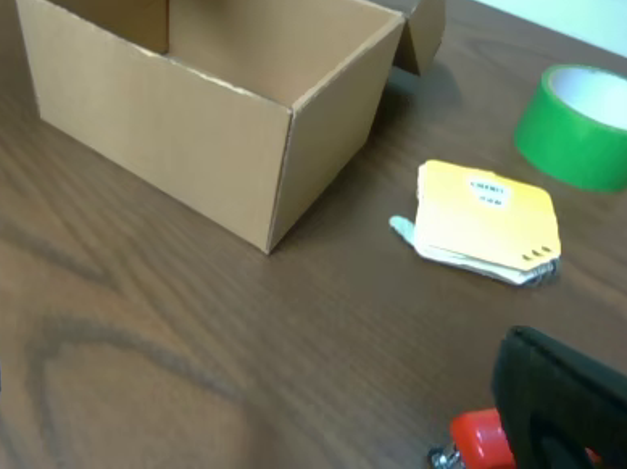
(1) Tell me if the yellow notepad seen at (x=484, y=229) is wider than 4 centimeters. Reply YES or NO.
Solution: YES
(2) Estimate the true distance between the tape roll seen at (x=598, y=123) and the yellow notepad seen at (x=484, y=229). Give it in centimeters. No need to be exact. Answer in a sentence.
Solution: The distance from the tape roll seen at (x=598, y=123) to the yellow notepad seen at (x=484, y=229) is 12 centimeters.
(3) Guess how far the box seen at (x=208, y=60) is from the lens. Give it in centimeters. No need to be exact. Answer in a sentence.
Solution: The depth of the box seen at (x=208, y=60) is 43 centimeters.
